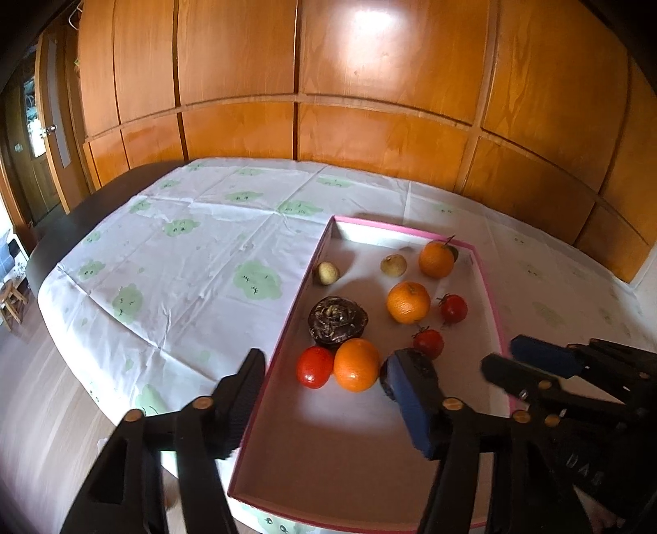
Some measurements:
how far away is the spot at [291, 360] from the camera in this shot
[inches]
roughly 7.8 inches
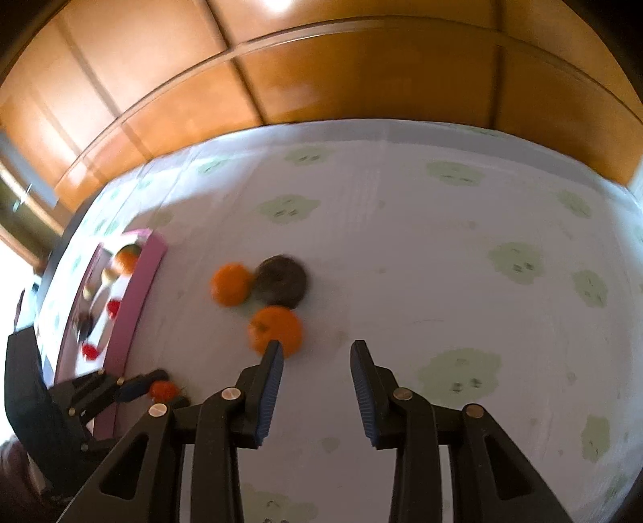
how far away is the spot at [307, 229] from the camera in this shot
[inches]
roughly 9.2 inches
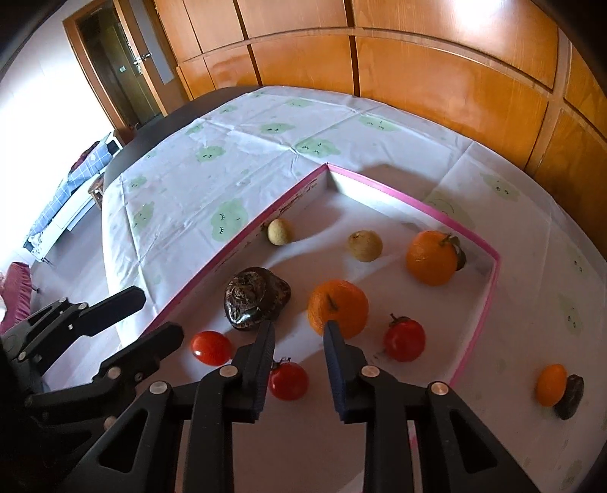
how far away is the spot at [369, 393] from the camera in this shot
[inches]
roughly 2.7 inches
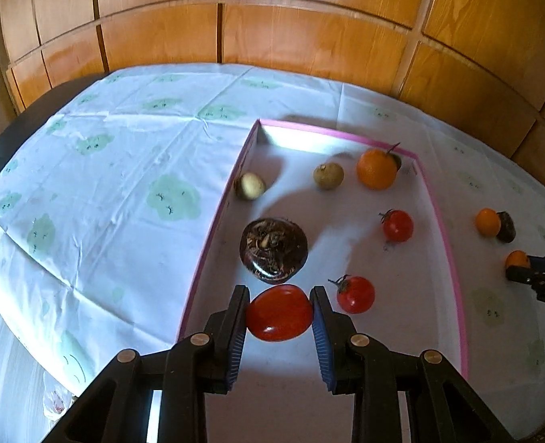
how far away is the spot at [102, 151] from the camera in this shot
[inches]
roughly 10.1 inches
